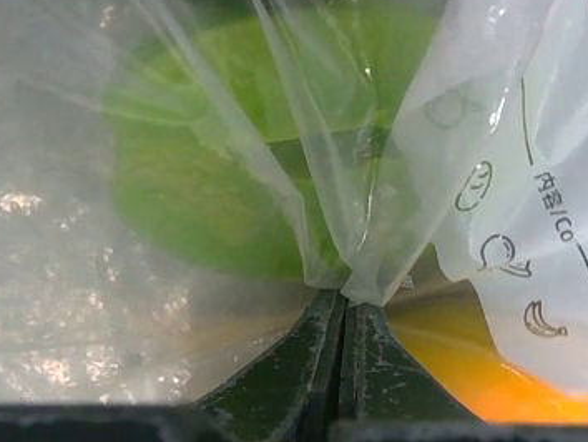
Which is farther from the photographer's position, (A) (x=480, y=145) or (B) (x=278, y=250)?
(B) (x=278, y=250)

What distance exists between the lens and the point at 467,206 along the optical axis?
0.147 m

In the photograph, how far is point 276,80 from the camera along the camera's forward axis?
6.09 inches

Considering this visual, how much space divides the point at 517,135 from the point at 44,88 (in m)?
0.105

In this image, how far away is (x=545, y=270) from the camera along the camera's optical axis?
0.471 ft

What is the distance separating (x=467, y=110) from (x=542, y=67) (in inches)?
0.81

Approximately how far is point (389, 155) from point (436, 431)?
5.03 inches

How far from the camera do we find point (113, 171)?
0.157 metres

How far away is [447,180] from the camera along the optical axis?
0.488ft

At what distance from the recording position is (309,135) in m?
0.158

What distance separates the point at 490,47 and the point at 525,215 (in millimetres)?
40

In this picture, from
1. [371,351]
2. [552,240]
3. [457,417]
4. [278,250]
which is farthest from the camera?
[278,250]

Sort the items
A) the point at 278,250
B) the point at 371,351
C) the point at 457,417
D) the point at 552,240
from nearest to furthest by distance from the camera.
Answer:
1. the point at 457,417
2. the point at 371,351
3. the point at 552,240
4. the point at 278,250

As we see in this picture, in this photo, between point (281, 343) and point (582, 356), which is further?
point (582, 356)

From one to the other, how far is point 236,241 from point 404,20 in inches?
2.71

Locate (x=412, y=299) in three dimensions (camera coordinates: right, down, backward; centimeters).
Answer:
(3.0, 2.0, -16.4)

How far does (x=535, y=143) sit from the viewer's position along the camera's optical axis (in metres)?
0.144

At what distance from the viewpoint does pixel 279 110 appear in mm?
157

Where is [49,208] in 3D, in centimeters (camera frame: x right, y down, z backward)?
(-5.5, -0.3, -15.6)

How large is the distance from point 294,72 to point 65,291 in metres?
0.076

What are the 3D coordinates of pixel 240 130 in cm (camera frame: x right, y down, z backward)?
(-1.2, -2.1, -15.5)

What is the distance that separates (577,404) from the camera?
154 millimetres

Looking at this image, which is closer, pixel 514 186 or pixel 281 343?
pixel 281 343
